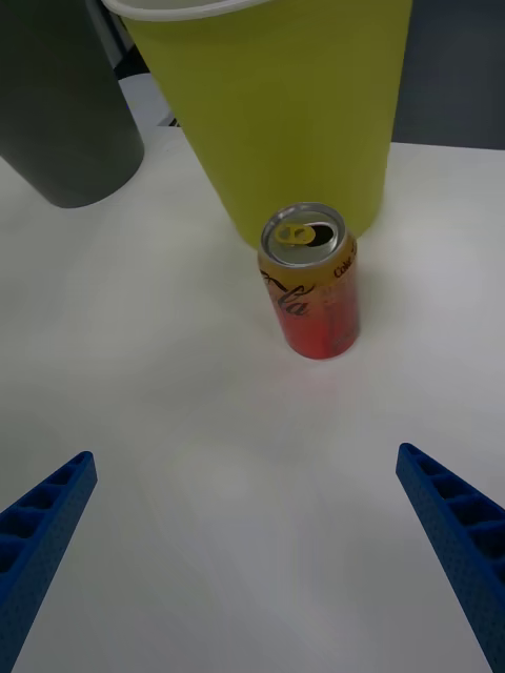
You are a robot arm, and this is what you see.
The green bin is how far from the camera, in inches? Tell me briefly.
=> About 10.1 in.
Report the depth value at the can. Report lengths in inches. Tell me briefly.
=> Looks like 9.8 in.
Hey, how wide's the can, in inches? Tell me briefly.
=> Close to 2.3 in.
